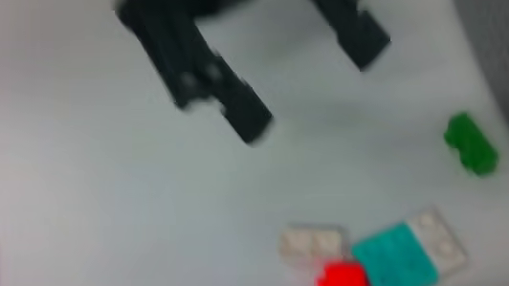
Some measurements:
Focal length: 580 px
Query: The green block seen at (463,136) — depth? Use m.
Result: 0.293 m
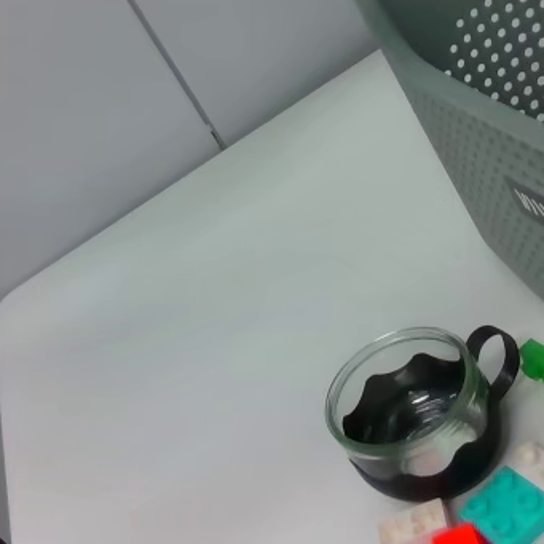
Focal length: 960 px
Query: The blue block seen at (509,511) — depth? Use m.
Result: 0.412 m
